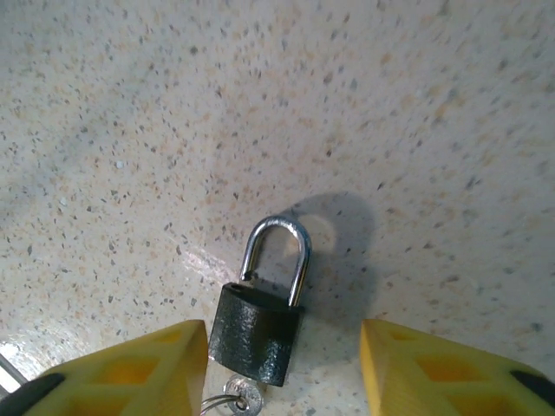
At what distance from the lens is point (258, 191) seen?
13.3cm

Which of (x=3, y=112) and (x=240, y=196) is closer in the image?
(x=240, y=196)

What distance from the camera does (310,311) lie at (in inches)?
4.91

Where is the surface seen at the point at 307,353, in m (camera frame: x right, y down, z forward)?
(0.011, 0.052, 0.125)

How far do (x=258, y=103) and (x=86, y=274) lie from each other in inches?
4.64

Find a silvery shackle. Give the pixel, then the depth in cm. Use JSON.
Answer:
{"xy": [277, 247], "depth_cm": 13.0}

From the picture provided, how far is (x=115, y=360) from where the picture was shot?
0.072 metres

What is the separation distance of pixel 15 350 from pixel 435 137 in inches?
9.07

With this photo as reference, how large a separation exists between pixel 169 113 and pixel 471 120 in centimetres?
11.9

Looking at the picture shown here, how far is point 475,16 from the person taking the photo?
0.107 metres

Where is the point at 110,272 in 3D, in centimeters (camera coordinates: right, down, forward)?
(-8.0, 2.9, 16.0)

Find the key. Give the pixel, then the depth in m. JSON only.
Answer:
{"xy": [246, 400], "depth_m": 0.132}

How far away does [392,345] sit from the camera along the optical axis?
0.074 metres

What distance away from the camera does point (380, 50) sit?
4.64 inches

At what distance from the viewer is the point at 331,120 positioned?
0.124 m

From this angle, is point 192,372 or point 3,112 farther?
point 3,112

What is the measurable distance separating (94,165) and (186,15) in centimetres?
8.3

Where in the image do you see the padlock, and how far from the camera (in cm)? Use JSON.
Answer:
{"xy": [258, 333], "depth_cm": 11.4}

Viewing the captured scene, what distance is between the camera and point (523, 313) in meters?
0.101

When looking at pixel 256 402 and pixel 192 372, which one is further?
pixel 256 402
